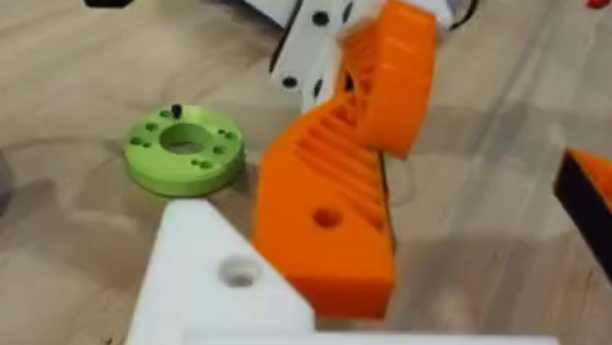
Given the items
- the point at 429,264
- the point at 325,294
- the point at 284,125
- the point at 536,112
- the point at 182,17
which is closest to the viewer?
the point at 325,294

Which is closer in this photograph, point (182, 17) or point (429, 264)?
point (429, 264)

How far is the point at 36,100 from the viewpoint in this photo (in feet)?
1.50

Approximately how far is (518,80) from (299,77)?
15.18 inches

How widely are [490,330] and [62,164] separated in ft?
1.04

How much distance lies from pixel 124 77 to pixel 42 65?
0.246 ft

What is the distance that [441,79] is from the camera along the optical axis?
0.56m

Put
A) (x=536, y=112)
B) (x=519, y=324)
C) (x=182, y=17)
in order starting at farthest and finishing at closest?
(x=182, y=17), (x=536, y=112), (x=519, y=324)

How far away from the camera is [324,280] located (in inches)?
4.25

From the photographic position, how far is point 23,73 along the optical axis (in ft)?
1.60

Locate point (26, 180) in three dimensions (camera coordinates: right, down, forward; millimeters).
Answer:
(-197, 5, 389)

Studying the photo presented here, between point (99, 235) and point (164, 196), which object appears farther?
point (164, 196)

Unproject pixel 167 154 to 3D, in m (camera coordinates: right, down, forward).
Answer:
(-0.100, -0.013, 0.396)

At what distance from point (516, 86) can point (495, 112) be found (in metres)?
0.07

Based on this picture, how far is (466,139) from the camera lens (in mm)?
491

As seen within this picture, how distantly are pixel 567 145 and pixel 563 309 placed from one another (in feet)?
0.64

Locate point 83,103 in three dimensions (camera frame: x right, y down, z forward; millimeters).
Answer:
(-188, -59, 463)

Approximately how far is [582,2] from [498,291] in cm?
59.8

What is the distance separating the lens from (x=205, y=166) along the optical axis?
0.40 meters

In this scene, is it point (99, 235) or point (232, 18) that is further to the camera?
point (232, 18)

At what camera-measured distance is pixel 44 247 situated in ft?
1.14

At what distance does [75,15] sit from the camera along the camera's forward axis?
0.58m

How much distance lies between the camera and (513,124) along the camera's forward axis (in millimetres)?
517
